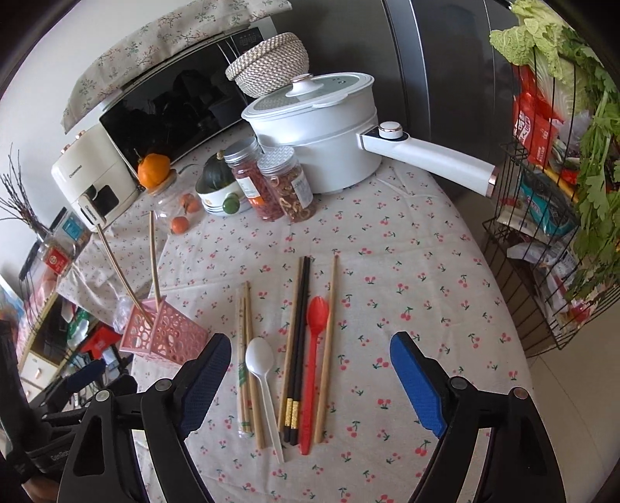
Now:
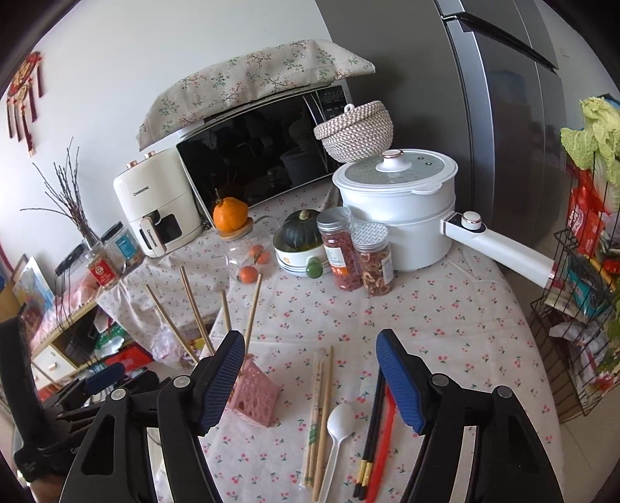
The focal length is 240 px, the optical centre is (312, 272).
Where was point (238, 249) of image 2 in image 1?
[166, 201]
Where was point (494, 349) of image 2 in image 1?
[432, 267]
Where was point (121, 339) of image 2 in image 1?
[86, 321]
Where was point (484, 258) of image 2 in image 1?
[418, 173]
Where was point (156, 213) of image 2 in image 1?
[92, 188]
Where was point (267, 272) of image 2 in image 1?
[197, 219]
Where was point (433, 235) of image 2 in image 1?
[351, 150]
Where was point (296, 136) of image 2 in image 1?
[217, 83]
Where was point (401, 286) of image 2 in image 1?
[324, 209]
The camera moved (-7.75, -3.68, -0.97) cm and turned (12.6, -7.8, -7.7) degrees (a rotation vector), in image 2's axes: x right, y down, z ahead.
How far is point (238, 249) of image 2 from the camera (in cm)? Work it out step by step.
Same point in image 1: (166, 201)
Lens distortion: too large to triangulate
Estimated depth ~ 50.5 cm
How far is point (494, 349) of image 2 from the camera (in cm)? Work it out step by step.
Same point in image 1: (432, 267)
Lens distortion: too large to triangulate
Estimated depth ~ 25.5 cm
